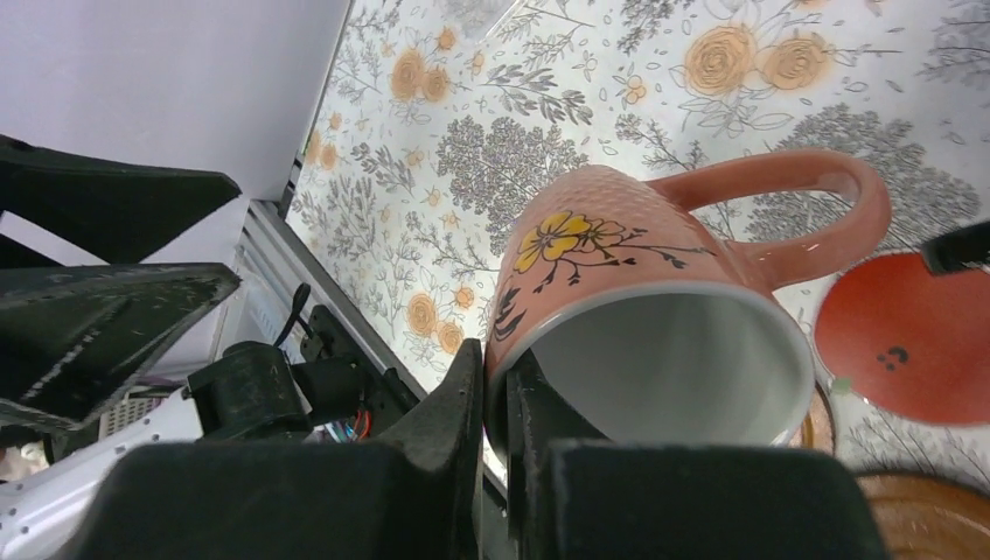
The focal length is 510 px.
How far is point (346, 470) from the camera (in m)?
0.03
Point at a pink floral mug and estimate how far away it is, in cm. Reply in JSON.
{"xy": [648, 317], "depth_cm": 17.1}
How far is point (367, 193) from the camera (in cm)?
50.6
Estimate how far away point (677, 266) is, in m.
0.11
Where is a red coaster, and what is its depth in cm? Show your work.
Pixel: (901, 326)
Endpoints: (901, 253), (901, 414)
Apparent span = 414 - 253 = 161 px
Physical span ≈ 7.8 cm
Depth = focal length × physical span / apparent span = 510 × 7.8 / 161 = 24.7 cm
